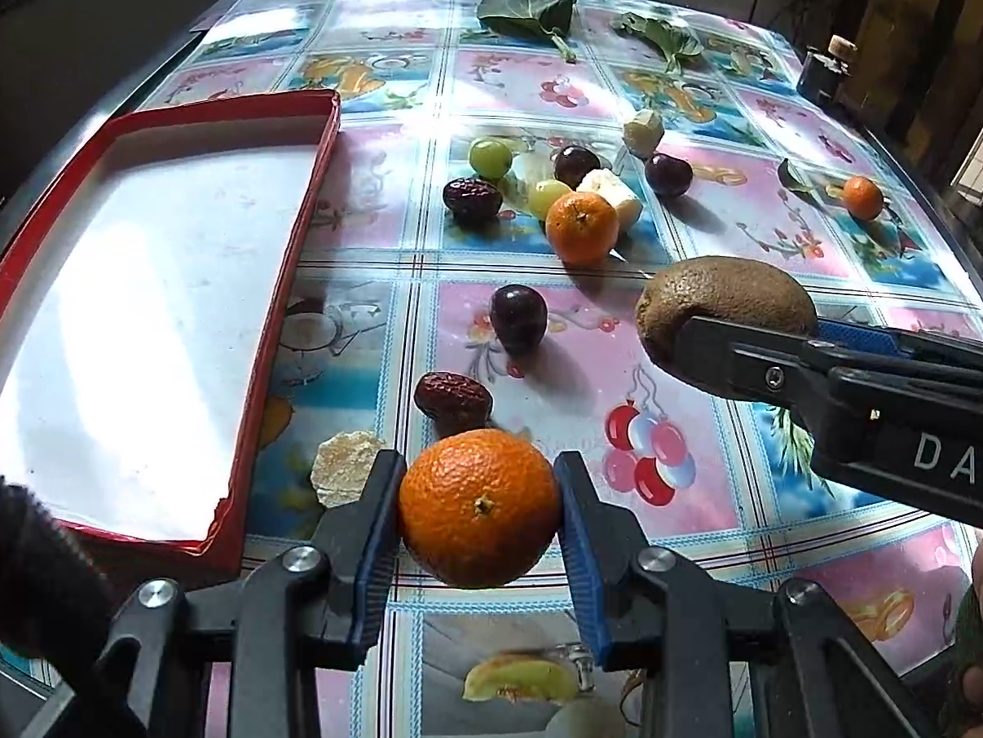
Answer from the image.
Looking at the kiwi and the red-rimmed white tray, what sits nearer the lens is the kiwi.
